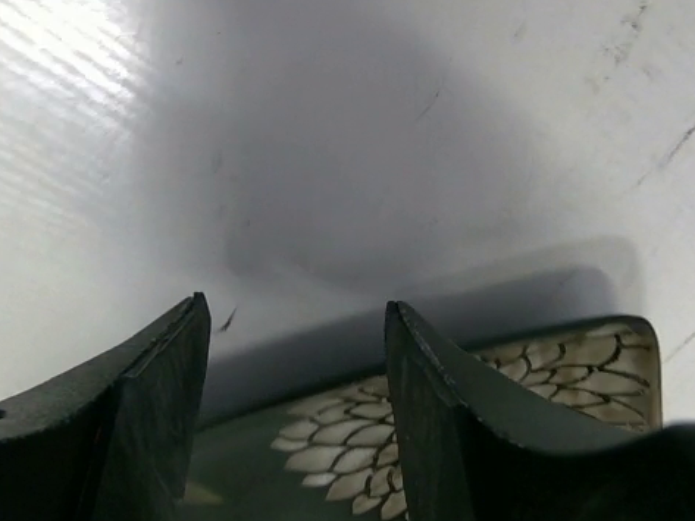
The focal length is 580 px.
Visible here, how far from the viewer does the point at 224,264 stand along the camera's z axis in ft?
0.540

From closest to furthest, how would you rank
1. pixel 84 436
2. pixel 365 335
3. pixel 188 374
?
pixel 84 436 < pixel 188 374 < pixel 365 335

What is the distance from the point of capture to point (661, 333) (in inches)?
8.19

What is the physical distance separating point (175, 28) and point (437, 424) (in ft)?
0.329

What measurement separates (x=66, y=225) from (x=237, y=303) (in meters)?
0.053

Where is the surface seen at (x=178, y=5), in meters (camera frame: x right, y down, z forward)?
(-0.037, -0.056, 0.123)

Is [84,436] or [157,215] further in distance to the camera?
[157,215]

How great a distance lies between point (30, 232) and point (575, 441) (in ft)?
0.466

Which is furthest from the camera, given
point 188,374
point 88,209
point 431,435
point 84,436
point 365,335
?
point 365,335

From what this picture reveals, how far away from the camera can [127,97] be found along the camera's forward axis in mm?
133

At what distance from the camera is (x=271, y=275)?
169 millimetres

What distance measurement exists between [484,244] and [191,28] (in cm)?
10.1

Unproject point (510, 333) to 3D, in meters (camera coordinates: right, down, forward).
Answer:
(0.054, 0.024, 0.196)

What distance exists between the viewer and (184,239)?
0.518 feet

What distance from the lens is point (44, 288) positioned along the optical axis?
160 mm

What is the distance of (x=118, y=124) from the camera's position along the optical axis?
136 mm

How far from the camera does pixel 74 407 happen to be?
3.02 inches

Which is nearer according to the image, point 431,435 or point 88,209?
point 431,435

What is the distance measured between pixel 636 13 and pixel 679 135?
4.0cm

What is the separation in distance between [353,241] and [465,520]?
10.2cm

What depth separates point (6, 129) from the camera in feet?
0.436

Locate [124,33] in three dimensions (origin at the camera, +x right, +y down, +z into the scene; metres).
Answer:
(-0.050, -0.051, 0.124)

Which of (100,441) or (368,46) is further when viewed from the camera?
(368,46)
